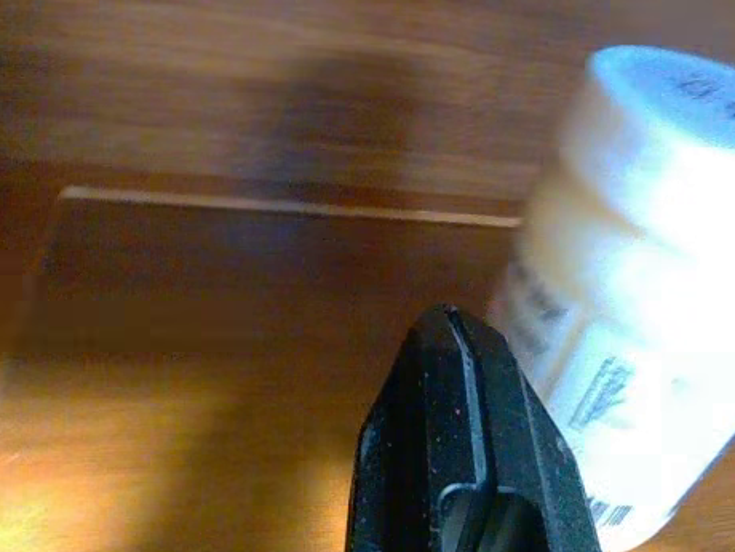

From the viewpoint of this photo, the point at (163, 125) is 8.0 inches away.
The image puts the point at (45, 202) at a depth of 7.9 inches.
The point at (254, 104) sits 8.0 inches from the camera.
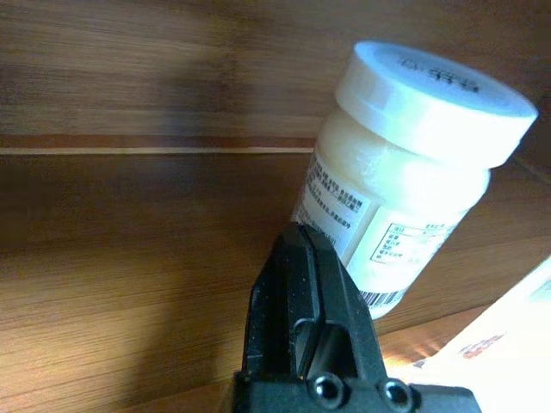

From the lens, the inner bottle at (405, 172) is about 3.9 inches away.
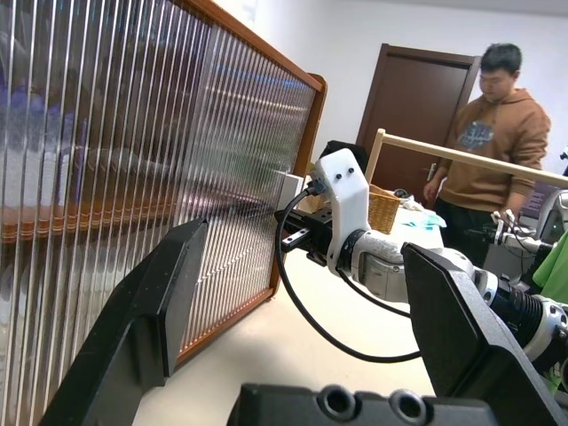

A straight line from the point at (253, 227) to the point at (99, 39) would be 8.9 inches long.
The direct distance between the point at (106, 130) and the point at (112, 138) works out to 0.2 inches.
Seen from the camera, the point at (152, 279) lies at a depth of 2.9 inches.
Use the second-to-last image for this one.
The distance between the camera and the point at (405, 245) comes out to 4.5 inches.
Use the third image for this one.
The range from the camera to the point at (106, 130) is 7.1 inches.
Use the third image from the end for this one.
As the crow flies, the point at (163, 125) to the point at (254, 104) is 1.2 inches.
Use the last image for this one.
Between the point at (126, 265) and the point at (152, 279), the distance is 6.5 inches.
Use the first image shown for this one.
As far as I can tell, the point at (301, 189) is 8.8 inches from the camera.
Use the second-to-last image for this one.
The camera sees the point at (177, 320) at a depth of 5.5 inches.
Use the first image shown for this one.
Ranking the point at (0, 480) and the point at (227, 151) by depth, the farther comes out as the point at (227, 151).
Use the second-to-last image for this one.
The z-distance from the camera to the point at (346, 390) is 2.3 inches.
